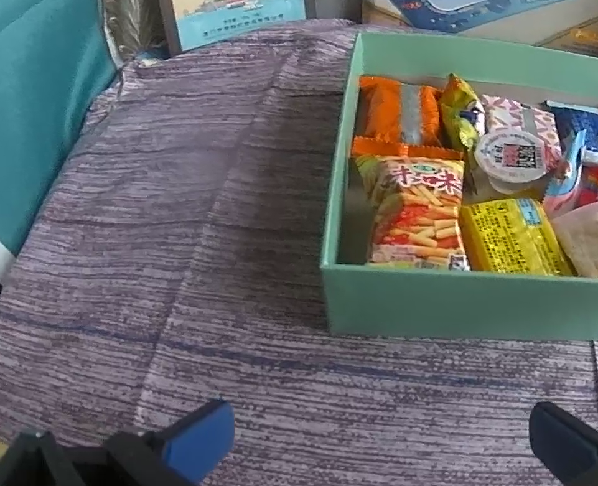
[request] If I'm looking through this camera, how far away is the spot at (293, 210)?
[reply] 0.298 m.
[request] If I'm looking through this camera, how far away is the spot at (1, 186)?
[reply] 0.337 m.
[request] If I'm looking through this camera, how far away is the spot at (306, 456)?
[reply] 0.197 m.
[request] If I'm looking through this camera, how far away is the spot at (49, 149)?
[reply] 0.401 m.
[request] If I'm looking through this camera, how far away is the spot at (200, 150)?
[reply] 0.353 m.
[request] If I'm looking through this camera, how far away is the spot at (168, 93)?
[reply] 0.424 m.
